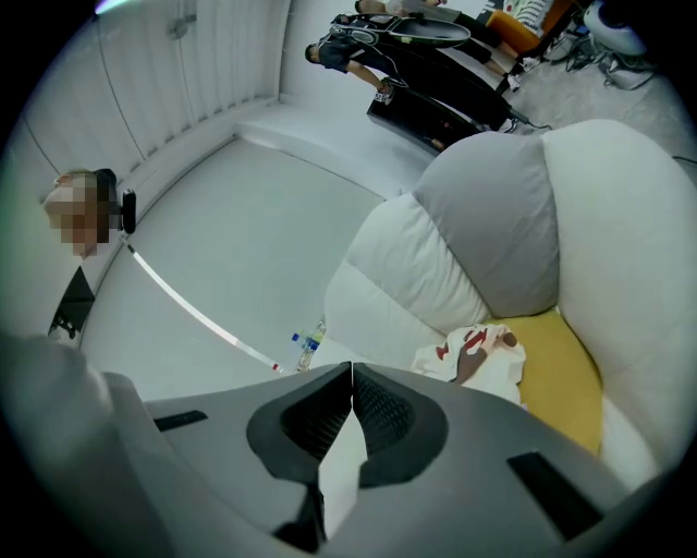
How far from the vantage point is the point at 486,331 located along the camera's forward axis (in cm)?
17.8

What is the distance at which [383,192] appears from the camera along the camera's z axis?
1.747 meters

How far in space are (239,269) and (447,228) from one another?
138.2 cm

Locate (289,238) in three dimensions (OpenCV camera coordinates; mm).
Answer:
(-537, -385, 1353)

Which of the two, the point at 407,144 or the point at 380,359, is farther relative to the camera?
the point at 407,144

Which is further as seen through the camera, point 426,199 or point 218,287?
point 218,287

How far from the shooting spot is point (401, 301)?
1.362ft

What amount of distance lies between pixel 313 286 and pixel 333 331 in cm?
77.8

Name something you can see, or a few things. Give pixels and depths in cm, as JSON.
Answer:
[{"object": "cloth", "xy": [475, 354], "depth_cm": 17.1}]

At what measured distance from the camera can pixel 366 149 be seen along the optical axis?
1697mm

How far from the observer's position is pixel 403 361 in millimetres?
410

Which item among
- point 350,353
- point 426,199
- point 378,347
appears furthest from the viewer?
point 350,353

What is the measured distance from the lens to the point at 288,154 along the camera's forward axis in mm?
1712

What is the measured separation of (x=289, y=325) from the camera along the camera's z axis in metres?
1.129

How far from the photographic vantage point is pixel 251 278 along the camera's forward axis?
3.819 feet

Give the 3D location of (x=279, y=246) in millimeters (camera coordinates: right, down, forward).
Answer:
(-603, -300, 1305)

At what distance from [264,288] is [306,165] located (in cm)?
156.3

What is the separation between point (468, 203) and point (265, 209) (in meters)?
1.632
